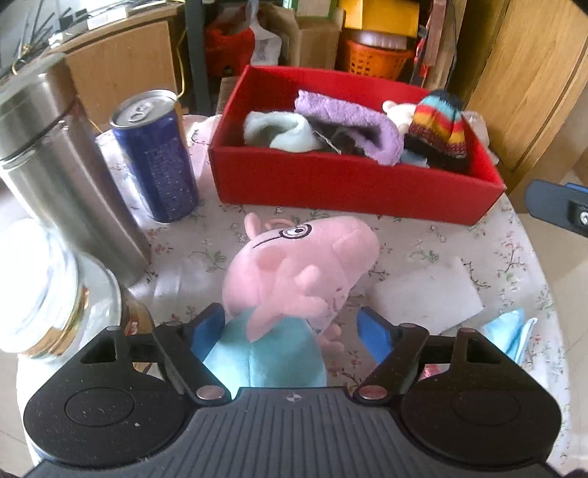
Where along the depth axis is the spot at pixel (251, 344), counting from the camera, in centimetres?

11.1 cm.

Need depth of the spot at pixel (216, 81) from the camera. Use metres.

0.590 m.

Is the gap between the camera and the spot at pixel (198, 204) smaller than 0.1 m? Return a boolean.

False

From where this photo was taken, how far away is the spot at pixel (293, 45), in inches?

22.1 in.

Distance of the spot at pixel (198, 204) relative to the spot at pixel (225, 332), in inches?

6.5 in.

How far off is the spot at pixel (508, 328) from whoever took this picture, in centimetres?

17.9 cm.

